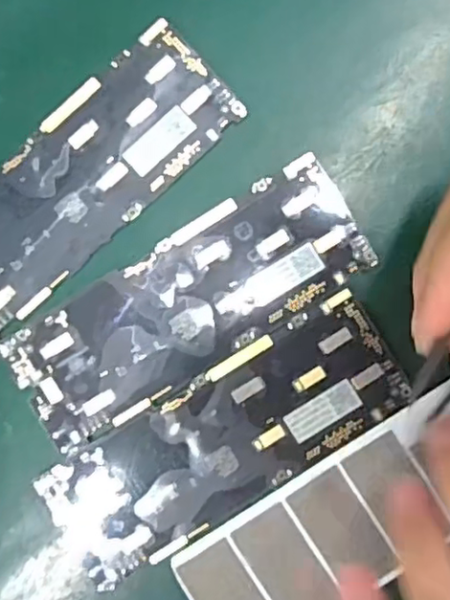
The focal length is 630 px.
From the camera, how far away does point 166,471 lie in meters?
0.221

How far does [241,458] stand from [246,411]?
0.052 feet

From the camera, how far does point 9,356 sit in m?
0.223

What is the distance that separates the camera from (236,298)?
21.4cm

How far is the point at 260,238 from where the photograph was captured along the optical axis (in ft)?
0.695

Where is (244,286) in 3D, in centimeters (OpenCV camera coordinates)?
(0.7, -0.5, 21.4)

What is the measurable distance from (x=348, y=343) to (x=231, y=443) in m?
0.052

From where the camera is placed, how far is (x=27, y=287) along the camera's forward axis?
0.725ft

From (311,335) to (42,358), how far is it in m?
0.092

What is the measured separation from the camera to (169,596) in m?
0.224

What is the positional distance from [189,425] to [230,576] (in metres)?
0.052

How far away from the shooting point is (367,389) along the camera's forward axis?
0.212m

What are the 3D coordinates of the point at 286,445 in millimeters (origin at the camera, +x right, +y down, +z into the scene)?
(21, 49, 216)

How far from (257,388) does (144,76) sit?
0.370ft

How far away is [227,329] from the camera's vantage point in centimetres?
21.5

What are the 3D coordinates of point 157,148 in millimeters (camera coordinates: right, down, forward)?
(-23, -51, 213)

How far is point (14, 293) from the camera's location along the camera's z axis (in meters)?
0.222

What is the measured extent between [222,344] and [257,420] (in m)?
0.028
